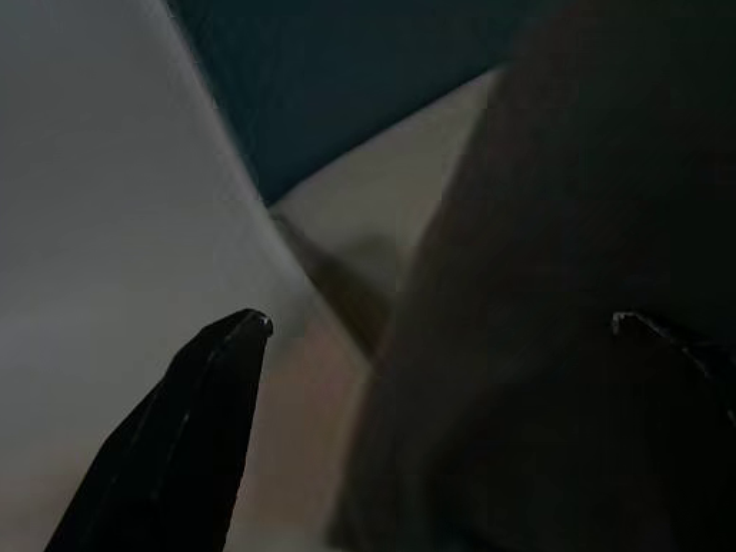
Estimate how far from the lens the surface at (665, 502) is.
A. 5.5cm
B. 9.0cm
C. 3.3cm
B

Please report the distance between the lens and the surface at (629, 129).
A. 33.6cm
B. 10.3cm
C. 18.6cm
B

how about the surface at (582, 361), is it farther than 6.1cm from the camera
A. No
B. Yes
B

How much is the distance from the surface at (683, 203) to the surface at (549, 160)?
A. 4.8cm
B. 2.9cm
B

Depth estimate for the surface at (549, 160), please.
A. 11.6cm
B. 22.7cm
A

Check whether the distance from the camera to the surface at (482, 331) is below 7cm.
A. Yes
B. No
B

